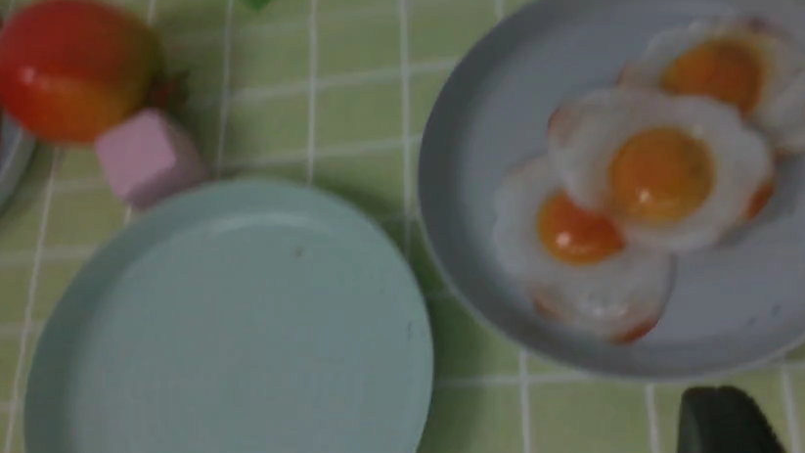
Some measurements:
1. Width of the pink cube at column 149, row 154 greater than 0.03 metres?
Yes
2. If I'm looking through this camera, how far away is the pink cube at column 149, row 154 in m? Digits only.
0.399
